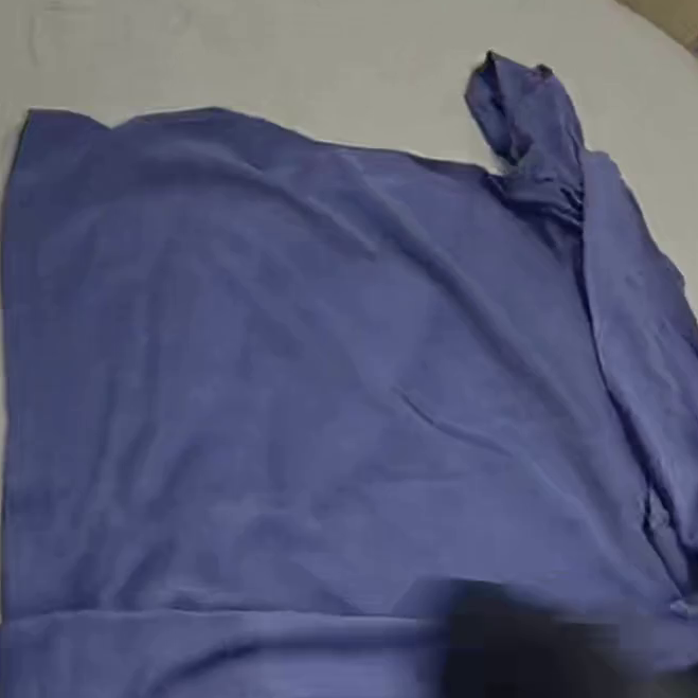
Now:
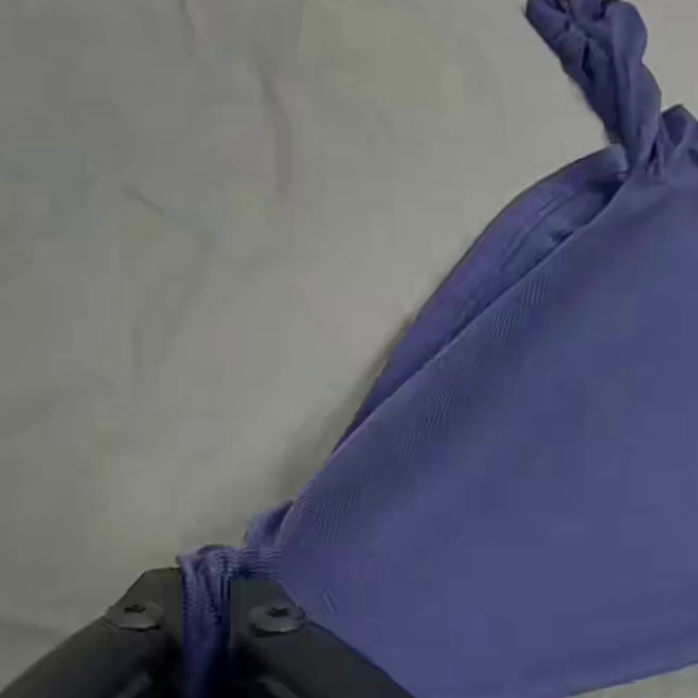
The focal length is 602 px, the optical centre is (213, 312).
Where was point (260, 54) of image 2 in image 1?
[86, 78]
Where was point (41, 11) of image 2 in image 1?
out of view
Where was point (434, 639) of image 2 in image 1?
[189, 451]
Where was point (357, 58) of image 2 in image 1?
[164, 72]
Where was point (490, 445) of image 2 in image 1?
[237, 322]
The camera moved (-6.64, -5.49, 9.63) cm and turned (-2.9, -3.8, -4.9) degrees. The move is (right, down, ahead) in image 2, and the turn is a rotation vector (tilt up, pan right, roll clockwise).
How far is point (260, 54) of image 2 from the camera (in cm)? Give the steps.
Match in image 1: (86, 78)
Lens distortion: too large to triangulate
Estimated depth ~ 26.8 cm
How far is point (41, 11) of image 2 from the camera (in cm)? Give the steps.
Match in image 1: out of view, so can't triangulate
Estimated depth ~ 24.7 cm
